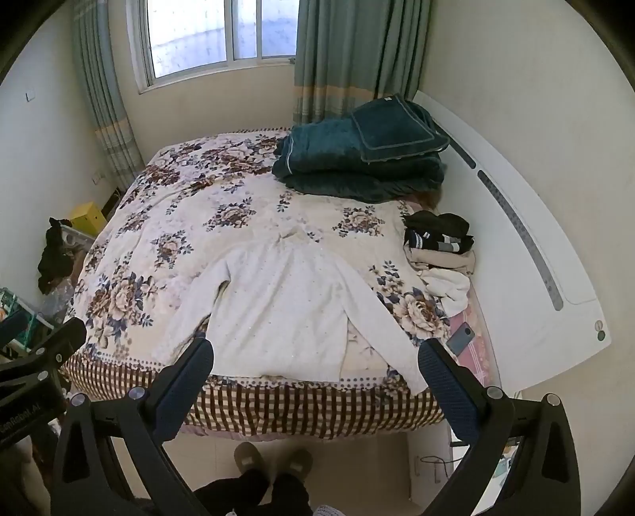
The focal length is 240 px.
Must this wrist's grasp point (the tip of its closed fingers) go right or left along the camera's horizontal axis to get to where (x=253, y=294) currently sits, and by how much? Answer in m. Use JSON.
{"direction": "left", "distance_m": 0.176}

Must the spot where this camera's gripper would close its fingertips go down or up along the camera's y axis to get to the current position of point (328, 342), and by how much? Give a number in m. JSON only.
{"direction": "down", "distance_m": 0.163}

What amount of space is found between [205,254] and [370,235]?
1.738 ft

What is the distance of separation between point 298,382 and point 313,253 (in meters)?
0.367

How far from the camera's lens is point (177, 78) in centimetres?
91.9

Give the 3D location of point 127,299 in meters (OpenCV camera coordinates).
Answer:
(-0.591, 0.117, 0.588)

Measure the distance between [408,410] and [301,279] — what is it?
0.457 m

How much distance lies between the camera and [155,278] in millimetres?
640

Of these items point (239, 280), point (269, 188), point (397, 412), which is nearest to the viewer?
point (397, 412)

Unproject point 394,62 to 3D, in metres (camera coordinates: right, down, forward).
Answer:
(0.419, -1.097, 0.974)

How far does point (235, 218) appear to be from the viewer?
0.789m

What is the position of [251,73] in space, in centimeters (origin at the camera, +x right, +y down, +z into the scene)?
(-35.9, -100.4, 99.4)

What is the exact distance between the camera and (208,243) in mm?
725

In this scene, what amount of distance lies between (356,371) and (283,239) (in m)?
0.439

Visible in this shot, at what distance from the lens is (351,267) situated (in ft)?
2.326

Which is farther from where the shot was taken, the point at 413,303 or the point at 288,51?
the point at 288,51

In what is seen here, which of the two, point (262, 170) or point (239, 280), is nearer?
point (239, 280)

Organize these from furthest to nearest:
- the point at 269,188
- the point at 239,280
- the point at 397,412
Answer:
the point at 269,188, the point at 239,280, the point at 397,412

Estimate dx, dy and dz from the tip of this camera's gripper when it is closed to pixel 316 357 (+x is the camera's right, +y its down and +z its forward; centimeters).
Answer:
(-0.5, 19.4, 43.3)

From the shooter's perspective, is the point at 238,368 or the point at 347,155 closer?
the point at 238,368

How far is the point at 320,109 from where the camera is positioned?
125.3 centimetres

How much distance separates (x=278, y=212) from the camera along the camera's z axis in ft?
2.680

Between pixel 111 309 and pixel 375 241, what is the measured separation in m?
0.895

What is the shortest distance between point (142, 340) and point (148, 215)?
0.506 m

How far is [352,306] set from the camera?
64.6 centimetres

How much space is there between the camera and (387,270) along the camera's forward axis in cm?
72.0

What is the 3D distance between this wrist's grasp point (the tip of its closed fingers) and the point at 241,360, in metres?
0.495
